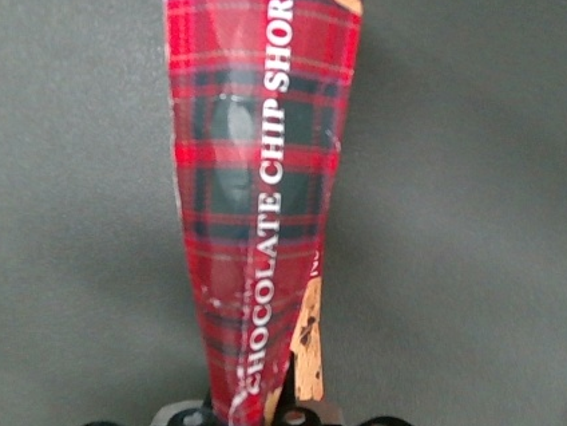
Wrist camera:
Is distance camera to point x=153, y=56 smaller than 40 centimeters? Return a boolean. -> True
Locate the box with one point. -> x=266, y=131
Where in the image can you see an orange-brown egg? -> Not in the image
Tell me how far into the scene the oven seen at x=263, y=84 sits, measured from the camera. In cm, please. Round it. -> Can't see any oven
